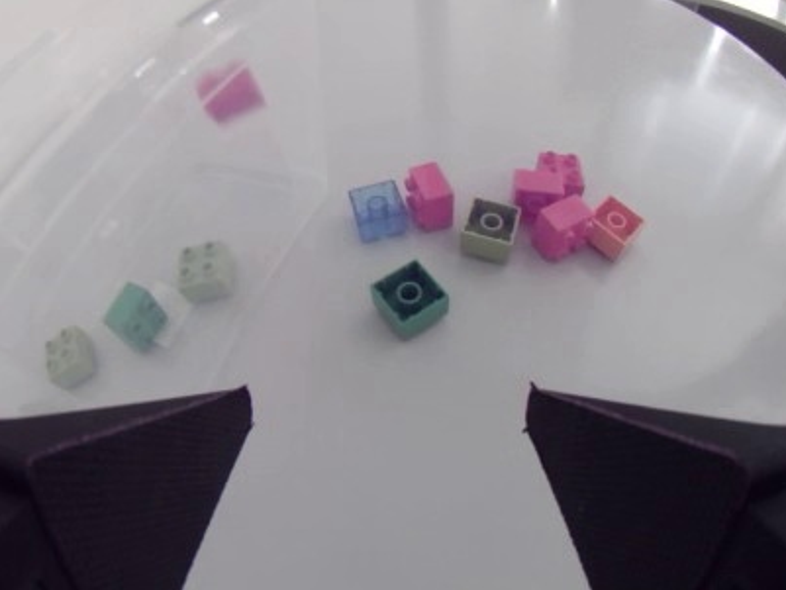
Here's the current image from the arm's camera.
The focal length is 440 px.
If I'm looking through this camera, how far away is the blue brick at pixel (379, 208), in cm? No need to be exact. The depth is 28 cm.
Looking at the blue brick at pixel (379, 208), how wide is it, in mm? 33 mm or so.
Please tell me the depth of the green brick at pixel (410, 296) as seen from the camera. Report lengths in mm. The camera is 248 mm from the green brick at pixel (410, 296).
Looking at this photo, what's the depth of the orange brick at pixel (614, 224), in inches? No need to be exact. About 10 in from the camera.
